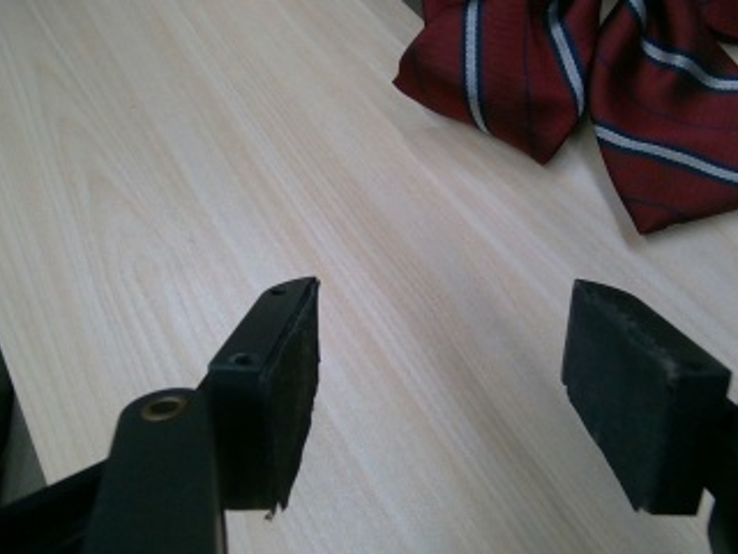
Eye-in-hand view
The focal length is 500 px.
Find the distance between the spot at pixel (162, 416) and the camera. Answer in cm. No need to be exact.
7 centimeters
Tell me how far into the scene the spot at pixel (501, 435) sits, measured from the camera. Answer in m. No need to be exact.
0.16 meters
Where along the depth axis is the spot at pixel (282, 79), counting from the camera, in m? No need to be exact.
0.23 meters
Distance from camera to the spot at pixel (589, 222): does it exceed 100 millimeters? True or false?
true
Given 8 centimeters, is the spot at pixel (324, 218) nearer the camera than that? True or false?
false
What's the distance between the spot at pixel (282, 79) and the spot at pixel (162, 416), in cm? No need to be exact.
19 centimeters
